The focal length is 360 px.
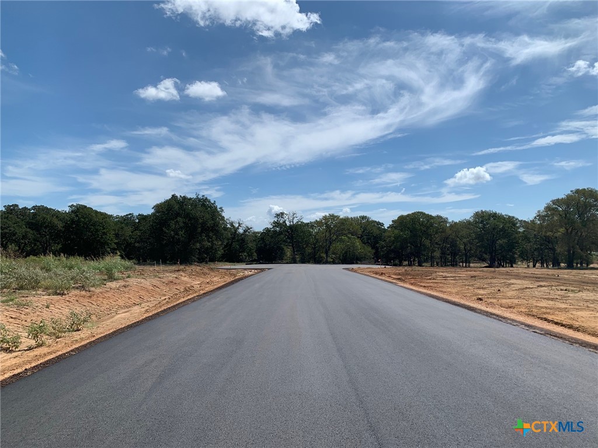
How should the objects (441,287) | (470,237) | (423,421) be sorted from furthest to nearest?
(470,237) → (441,287) → (423,421)

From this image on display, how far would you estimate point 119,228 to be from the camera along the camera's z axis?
222ft

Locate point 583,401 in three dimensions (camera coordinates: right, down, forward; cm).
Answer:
(340, 212, 429)

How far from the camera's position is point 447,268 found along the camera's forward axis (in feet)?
167

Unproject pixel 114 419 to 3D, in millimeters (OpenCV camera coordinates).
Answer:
(-2007, 2134, 3908)

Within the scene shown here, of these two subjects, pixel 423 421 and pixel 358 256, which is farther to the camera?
pixel 358 256

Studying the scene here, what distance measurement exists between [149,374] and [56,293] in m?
9.95

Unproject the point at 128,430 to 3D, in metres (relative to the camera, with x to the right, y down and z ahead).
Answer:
(-1.75, 2.12, 3.68)

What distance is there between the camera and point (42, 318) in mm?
10031

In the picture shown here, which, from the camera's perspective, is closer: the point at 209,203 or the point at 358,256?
the point at 209,203

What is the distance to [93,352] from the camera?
689cm

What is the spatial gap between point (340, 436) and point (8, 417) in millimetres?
3804

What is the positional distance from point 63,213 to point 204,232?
36134 millimetres

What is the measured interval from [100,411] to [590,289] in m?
22.1

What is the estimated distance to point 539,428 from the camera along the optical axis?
3648 mm

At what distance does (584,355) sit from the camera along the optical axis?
6.29 meters

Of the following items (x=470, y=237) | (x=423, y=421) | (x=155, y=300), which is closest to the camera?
(x=423, y=421)

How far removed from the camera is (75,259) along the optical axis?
2188 centimetres

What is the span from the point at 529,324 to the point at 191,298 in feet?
40.1

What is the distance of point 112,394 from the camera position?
15.2ft

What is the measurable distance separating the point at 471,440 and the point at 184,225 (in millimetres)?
53419

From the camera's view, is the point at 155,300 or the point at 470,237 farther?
the point at 470,237

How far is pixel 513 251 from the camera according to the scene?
72062 mm
